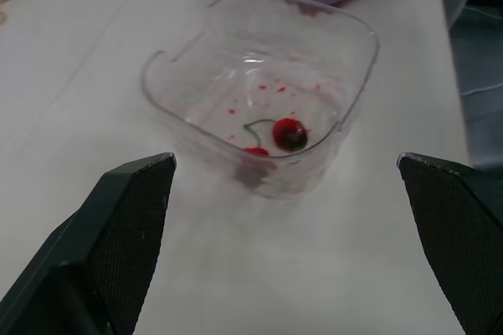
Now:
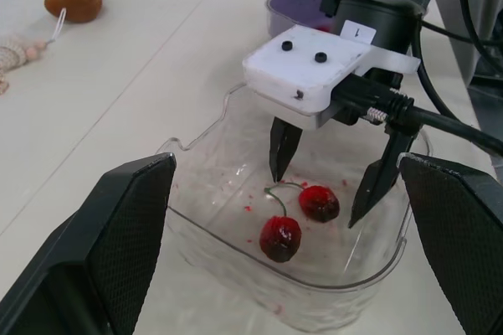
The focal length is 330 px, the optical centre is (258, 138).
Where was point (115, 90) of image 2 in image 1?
[107, 15]
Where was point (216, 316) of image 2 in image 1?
[207, 188]
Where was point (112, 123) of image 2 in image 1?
[108, 45]
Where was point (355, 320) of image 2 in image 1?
[318, 187]
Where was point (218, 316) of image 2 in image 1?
[208, 188]
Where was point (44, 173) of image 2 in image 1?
[54, 90]
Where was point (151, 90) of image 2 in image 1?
[141, 13]
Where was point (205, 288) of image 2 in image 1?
[197, 169]
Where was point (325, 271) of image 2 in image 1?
[296, 153]
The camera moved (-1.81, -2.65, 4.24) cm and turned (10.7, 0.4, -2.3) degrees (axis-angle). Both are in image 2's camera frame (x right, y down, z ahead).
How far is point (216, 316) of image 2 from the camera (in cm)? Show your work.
In image 1: (207, 188)
Lens distortion: small
With the camera's turn undone = (207, 188) rotated by (-10.7, -0.4, 2.3) degrees = (199, 251)
Shift in y = 251 - 316 = -65 px
Pixels from centre = 251 - 138 = 113 px
Depth = (focal length × move down - pixels from centre × move ahead) / shift = (330 × (-2.65) - 113 × 4.24) / (-65) = (-874.5 - 479.12) / (-65) = -1353.62 / (-65) = 20.8 cm
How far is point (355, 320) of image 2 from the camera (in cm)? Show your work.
In image 1: (318, 187)
Lens distortion: small
With the camera's turn undone = (318, 187) rotated by (-10.7, -0.4, 2.3) degrees = (315, 255)
Shift in y = 255 - 320 = -65 px
Pixels from centre = 255 - 138 = 117 px
Depth = (focal length × move down - pixels from centre × move ahead) / shift = (330 × (-2.65) - 117 × 4.24) / (-65) = (-874.5 - 496.08) / (-65) = -1370.58 / (-65) = 21.1 cm
